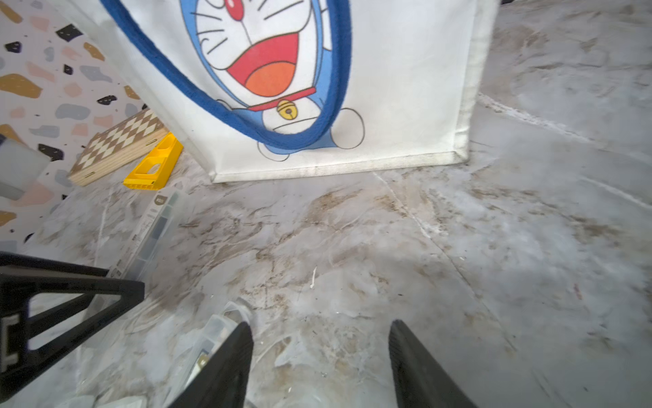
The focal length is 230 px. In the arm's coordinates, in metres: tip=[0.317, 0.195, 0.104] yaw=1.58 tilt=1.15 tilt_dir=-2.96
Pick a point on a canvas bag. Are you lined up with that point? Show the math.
Canvas bag: at (288, 88)
Going straight down, the gripper lands at: (364, 357)
Gap right in the picture ≈ -0.025 m
Gap up in the picture ≈ 0.169 m
Picture right, in the arm's axes = (cos(yaw), sin(yaw)) = (cos(1.58), sin(1.58)) = (-0.009, 1.000)
Picture up, in the arm's axes = (-sin(yaw), cos(yaw)) = (-1.000, -0.009)
Move = gap right × picture right + gap up × picture up = -0.025 × (-0.009, 1.000) + 0.169 × (-1.000, -0.009) = (-0.169, -0.027) m
Goal = tip + move = (0.317, 0.195) + (-0.169, -0.027) = (0.148, 0.168) m
Length of the move = √((-0.169)² + (-0.027)²) = 0.171 m
Lined up (within 0.02 m)? 0.171 ≥ 0.02, so no
